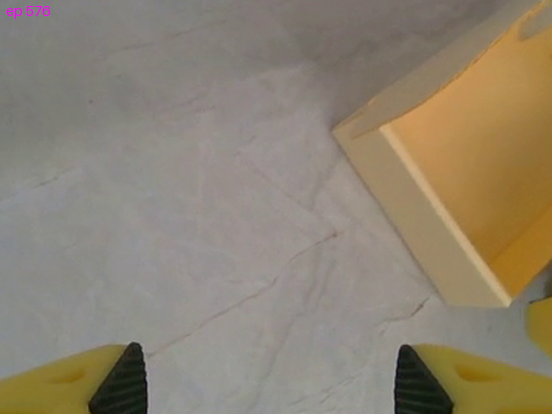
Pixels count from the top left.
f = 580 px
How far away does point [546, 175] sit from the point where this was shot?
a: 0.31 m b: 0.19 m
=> a: 0.31 m
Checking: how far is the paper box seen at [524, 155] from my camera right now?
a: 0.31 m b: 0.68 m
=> a: 0.31 m
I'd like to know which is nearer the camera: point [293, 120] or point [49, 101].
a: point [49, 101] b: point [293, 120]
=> a: point [49, 101]
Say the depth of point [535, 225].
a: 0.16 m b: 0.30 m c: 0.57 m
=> b: 0.30 m
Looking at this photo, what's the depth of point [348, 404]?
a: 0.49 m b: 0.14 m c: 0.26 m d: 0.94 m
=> c: 0.26 m
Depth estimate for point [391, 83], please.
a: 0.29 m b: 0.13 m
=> a: 0.29 m
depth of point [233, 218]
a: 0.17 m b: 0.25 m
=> b: 0.25 m
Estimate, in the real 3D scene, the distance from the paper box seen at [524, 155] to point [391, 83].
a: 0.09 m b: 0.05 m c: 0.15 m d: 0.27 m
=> a: 0.09 m
